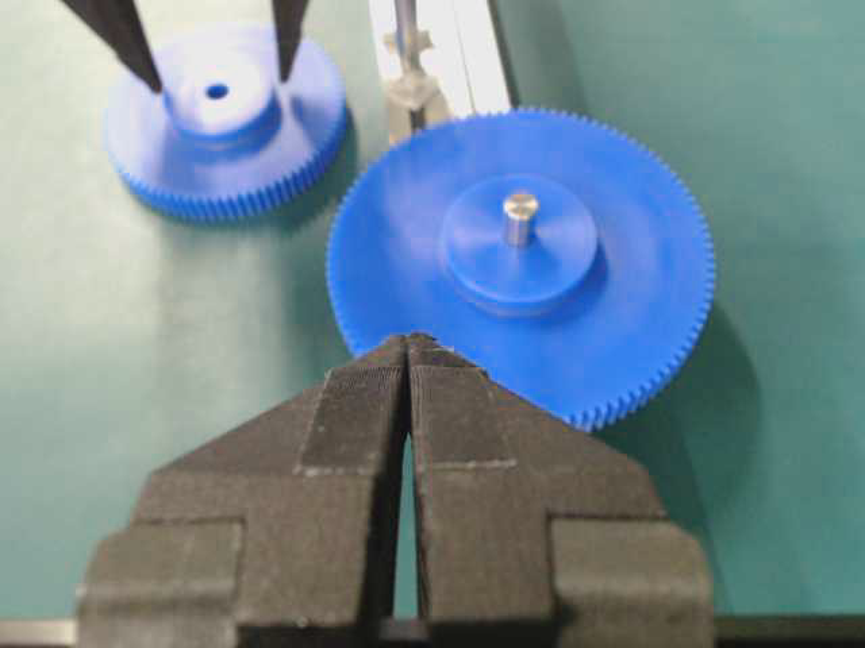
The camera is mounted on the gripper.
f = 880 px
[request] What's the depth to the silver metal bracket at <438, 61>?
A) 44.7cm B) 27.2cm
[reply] A) 44.7cm
